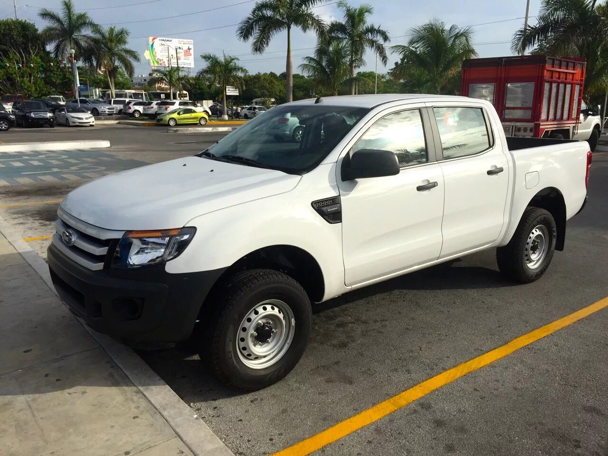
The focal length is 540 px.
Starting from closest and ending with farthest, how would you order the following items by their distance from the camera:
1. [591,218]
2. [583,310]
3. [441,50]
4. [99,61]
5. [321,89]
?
[583,310]
[591,218]
[441,50]
[321,89]
[99,61]

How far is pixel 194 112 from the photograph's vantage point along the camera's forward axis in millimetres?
37156

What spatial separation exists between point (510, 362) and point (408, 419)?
110 cm

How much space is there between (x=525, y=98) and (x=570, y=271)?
1021cm

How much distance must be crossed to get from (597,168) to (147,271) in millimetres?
14624

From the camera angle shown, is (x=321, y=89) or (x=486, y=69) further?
(x=321, y=89)

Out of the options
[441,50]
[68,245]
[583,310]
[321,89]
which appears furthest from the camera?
[321,89]

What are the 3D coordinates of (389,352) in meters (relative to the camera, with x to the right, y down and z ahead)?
(0.63, 0.92, 4.04)

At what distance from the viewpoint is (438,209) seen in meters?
4.28

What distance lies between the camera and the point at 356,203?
3.73 metres

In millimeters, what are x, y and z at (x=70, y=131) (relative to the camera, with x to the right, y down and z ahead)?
(-12132, -5013, 28109)

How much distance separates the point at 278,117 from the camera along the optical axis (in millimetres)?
4609

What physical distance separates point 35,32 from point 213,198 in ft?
209

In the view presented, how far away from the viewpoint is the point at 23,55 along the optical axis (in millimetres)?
56500

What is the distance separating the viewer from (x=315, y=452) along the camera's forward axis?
2898 millimetres

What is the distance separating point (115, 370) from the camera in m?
3.60

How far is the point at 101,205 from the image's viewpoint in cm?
337

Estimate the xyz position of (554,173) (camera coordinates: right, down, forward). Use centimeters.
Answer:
(243, -53, 527)

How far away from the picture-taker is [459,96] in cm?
476

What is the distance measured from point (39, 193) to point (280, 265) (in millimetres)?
7782

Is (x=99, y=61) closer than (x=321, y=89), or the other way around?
(x=321, y=89)

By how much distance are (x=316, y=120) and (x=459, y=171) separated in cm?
124
